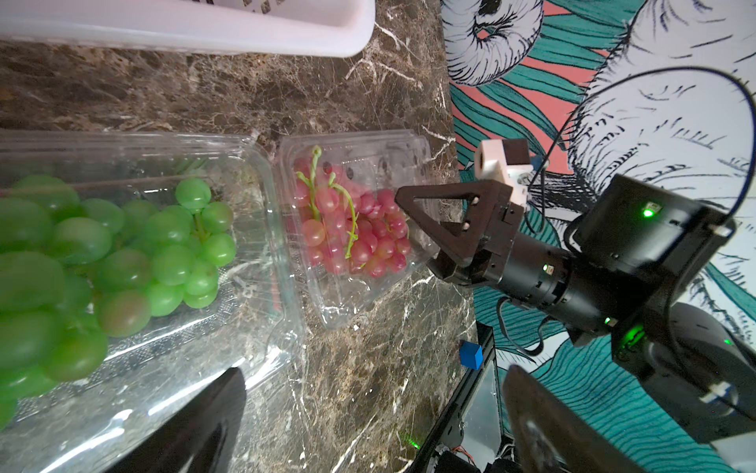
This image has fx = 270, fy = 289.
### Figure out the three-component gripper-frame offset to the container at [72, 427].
Left 159 mm / down 64 mm / forward 19 mm.

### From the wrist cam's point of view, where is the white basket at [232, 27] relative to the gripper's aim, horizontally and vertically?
Left 54 mm / up 107 mm.

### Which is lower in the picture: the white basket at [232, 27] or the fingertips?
The fingertips.

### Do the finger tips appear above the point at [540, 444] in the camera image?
Yes.

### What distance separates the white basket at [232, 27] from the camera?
103 mm.

